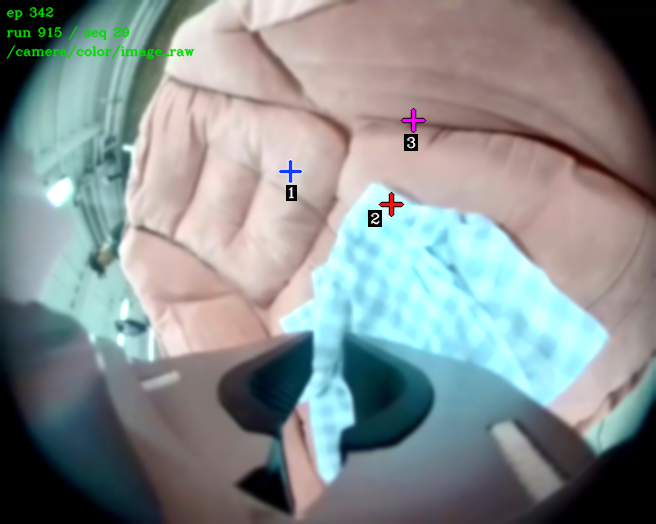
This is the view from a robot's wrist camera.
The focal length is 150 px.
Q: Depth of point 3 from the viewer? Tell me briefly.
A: I'd estimate 9.6 cm.
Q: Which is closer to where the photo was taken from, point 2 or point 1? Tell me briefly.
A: The nearer one is point 2.
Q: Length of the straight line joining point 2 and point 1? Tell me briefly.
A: Estimated: 15.7 cm.
